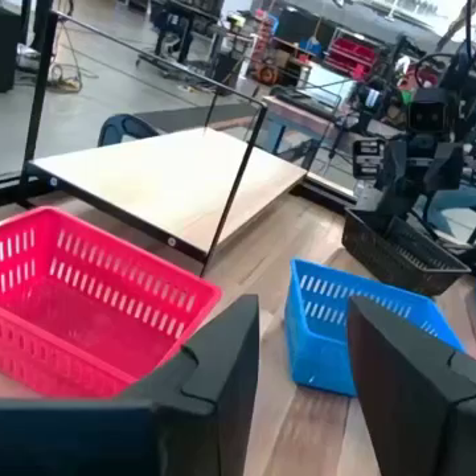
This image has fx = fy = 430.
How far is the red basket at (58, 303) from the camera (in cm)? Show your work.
Physical span ≈ 11.8 cm
Edges: (14, 378), (89, 226)
Span in pixels = √((89 − 14)² + (378 − 226)²) = 169 px
Depth = focal length × physical span / span in pixels = 430 × 11.8 / 169 = 30.0 cm
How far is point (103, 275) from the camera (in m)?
0.328
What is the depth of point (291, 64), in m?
3.072
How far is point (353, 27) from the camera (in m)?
3.151
